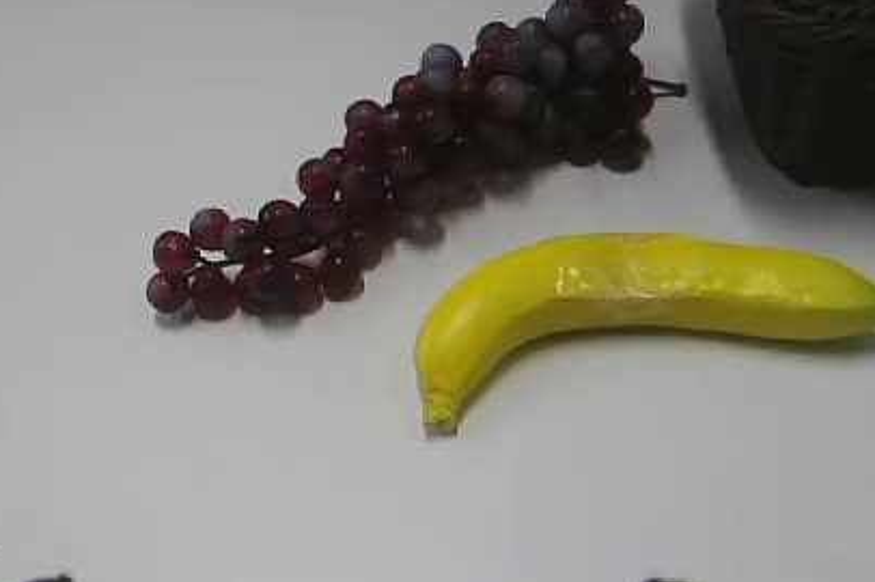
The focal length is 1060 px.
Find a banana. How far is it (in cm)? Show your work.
Pixel: (643, 305)
Edges: (414, 357), (827, 258)
Size in the image = √((827 − 414)² + (357 − 258)²) = 425 px
Actual size ≈ 15.9 cm
Distance from the camera = focal length × actual size / size in the image = 1060 × 15.9 / 425 = 39.7 cm
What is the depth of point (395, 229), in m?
0.472
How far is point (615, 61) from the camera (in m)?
0.465
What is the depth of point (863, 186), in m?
0.466
